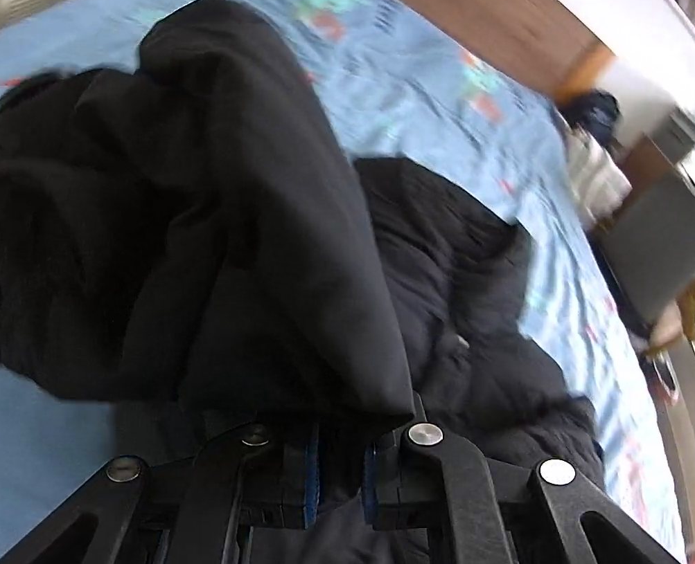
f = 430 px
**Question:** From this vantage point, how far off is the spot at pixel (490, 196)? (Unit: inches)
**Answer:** approximately 33.8 inches

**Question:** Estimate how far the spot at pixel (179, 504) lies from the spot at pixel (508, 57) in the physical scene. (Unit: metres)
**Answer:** approximately 1.778 metres

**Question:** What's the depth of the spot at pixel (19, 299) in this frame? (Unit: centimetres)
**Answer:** approximately 9.4 centimetres

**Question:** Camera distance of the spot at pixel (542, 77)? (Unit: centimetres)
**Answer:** approximately 147.4 centimetres

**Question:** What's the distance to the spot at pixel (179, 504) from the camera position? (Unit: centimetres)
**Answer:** approximately 6.1 centimetres

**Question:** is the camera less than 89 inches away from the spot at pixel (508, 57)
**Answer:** yes

